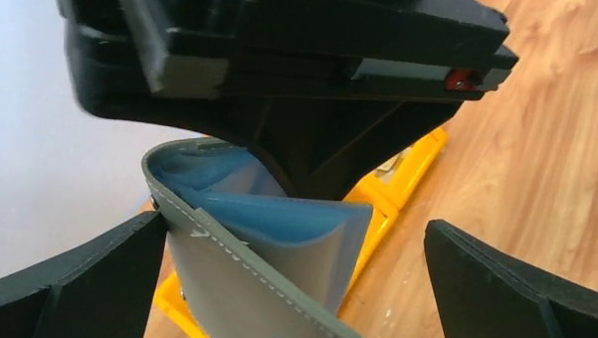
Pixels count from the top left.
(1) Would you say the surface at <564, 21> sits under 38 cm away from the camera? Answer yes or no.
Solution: No
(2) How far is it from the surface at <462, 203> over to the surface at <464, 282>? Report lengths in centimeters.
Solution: 40.3 cm
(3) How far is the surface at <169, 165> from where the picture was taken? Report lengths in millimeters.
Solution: 132 mm
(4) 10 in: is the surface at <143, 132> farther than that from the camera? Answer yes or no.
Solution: Yes
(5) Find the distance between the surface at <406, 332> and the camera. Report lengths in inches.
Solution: 16.7 in
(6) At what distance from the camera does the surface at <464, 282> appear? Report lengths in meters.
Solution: 0.115 m
